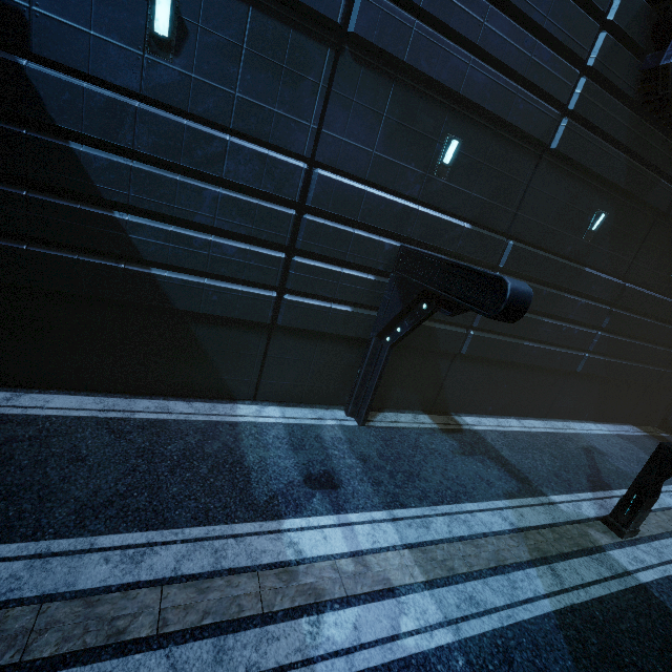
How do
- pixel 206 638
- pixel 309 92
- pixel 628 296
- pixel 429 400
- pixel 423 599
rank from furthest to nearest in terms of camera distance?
pixel 628 296 > pixel 429 400 > pixel 309 92 > pixel 423 599 > pixel 206 638

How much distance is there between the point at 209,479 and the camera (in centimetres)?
623

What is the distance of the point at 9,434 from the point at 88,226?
3936 mm

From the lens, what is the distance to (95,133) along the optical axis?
5.69 m

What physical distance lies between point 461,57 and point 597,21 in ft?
13.7

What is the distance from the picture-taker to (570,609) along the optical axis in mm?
5840

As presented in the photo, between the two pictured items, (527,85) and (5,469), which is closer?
(5,469)

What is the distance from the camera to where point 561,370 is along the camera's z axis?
503 inches

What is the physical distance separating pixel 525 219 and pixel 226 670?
1137 centimetres

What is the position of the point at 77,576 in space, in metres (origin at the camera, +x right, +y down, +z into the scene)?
(-3.27, 3.05, 4.25)

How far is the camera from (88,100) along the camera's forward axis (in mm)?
5500

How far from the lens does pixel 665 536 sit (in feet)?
28.6

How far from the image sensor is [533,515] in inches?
313

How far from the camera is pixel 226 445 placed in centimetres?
718

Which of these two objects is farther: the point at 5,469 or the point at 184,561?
the point at 5,469

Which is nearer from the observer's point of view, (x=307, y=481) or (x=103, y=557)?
(x=103, y=557)

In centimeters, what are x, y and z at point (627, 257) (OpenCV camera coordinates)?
(1017, -273, 1173)

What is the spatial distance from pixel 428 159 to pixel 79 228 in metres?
7.48

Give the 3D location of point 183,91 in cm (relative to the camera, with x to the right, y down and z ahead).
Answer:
(-274, -437, 602)

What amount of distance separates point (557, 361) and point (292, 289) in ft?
34.1

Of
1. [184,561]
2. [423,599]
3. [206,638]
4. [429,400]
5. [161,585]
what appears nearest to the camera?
[206,638]

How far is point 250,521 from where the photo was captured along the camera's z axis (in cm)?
566

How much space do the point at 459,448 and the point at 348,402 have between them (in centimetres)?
352
